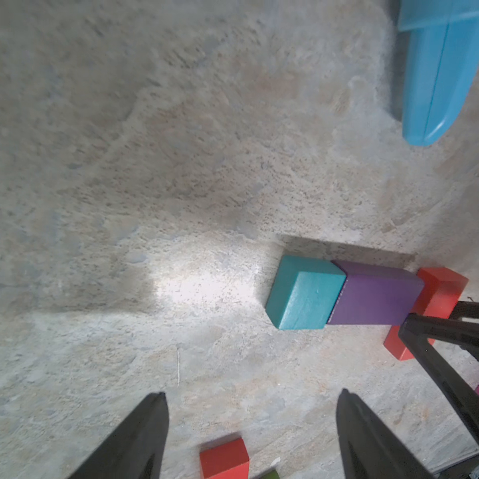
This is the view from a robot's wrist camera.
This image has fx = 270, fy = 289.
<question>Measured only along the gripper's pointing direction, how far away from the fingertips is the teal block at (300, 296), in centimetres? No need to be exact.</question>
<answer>about 3 centimetres</answer>
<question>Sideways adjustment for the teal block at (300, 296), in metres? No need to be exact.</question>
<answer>0.02 metres to the right</answer>
